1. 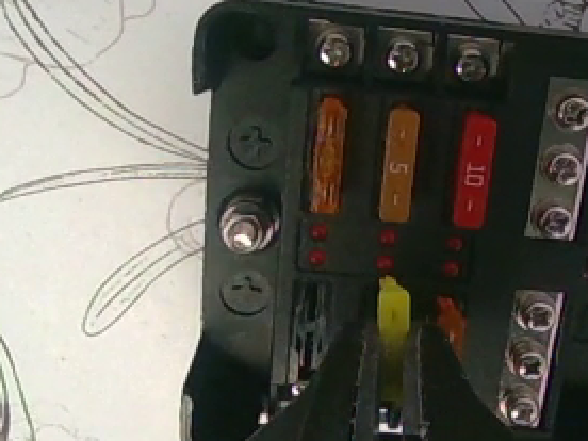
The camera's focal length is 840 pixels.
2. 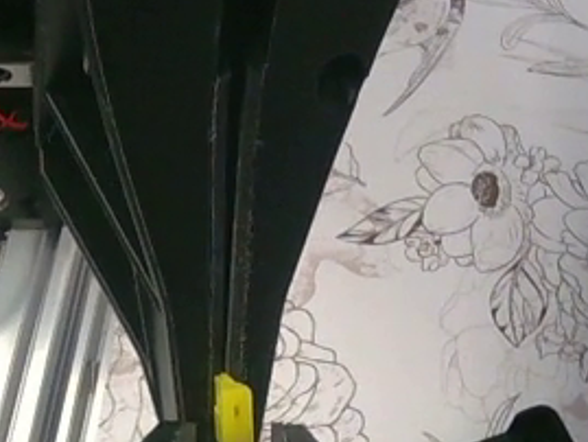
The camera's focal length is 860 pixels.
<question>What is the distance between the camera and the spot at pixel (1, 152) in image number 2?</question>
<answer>Approximately 48.7 centimetres.</answer>
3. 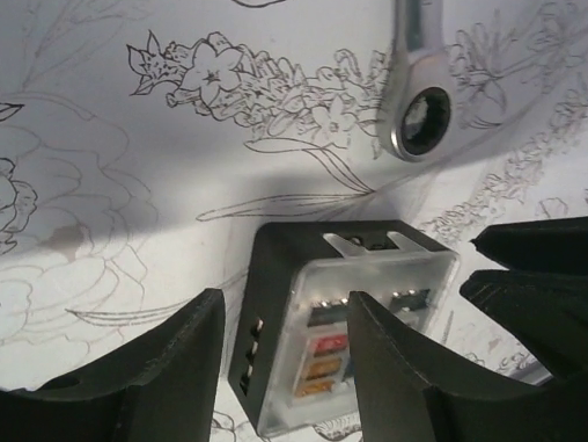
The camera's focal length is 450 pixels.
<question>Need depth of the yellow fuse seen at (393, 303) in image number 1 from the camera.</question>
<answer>Approximately 14.0 centimetres.</answer>
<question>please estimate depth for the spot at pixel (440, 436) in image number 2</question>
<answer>Approximately 38.9 centimetres.</answer>
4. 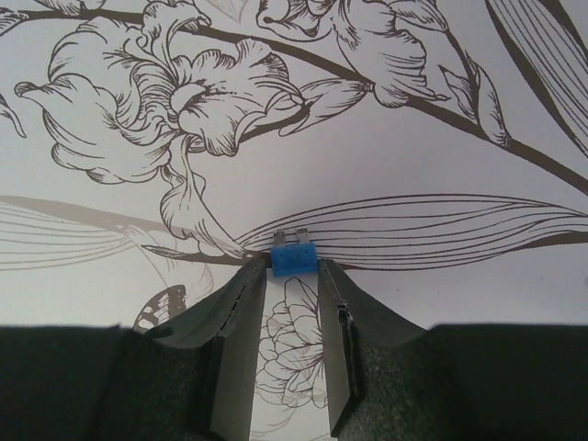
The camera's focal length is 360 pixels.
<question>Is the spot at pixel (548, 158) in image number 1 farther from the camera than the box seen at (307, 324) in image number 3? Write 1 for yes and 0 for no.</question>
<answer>0</answer>
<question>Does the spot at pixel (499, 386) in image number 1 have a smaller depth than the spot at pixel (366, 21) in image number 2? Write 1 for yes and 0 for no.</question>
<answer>0</answer>
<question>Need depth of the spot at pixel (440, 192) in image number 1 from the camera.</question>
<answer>Approximately 15.0 centimetres.</answer>
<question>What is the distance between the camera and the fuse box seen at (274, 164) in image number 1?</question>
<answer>Approximately 15.5 centimetres.</answer>
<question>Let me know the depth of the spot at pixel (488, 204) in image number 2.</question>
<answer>Approximately 46.2 centimetres.</answer>
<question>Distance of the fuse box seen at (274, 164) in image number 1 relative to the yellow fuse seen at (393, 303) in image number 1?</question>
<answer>Approximately 3.5 centimetres.</answer>
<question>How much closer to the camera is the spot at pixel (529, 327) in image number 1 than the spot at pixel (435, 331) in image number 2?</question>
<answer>26.7 centimetres.</answer>
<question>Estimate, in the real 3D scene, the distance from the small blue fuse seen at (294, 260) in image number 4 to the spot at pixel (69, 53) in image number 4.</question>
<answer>Approximately 11.6 centimetres.</answer>
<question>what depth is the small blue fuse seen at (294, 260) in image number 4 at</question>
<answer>Approximately 14.8 centimetres.</answer>
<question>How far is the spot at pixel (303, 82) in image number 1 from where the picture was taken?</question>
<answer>Approximately 14.7 centimetres.</answer>
